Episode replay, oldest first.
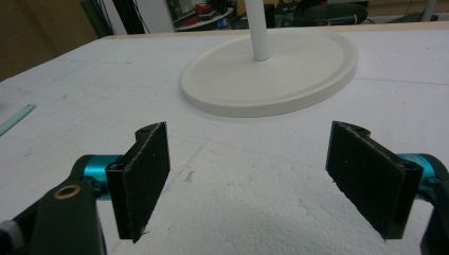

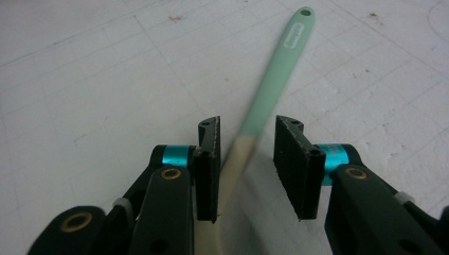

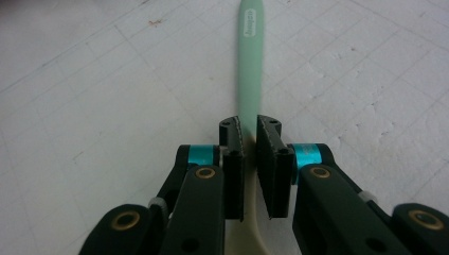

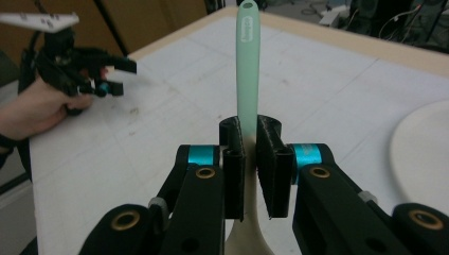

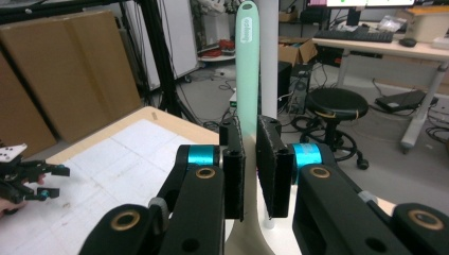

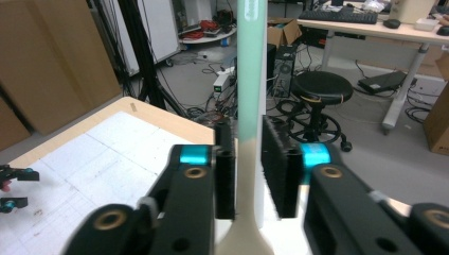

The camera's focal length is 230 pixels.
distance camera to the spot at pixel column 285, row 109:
72.2 inches
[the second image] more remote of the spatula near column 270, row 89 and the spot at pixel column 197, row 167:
the spatula near column 270, row 89
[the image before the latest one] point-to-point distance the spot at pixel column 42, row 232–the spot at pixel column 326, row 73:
109.3 inches
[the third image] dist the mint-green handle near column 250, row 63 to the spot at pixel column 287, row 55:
0.9 inches
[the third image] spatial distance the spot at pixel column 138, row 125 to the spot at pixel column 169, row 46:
2.3 inches
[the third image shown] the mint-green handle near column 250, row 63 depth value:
5.3 inches
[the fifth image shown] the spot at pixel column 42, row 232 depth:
19.1 inches
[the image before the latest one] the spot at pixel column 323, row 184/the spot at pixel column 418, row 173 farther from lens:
the spot at pixel column 418, row 173
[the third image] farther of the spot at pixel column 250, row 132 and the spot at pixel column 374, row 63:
the spot at pixel column 374, row 63
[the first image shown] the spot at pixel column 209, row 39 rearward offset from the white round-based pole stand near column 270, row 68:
6.9 inches
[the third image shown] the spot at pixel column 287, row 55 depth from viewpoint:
5.3 inches
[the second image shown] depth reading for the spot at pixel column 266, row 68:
5.4 inches
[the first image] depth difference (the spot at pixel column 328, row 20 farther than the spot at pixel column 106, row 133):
28.8 inches
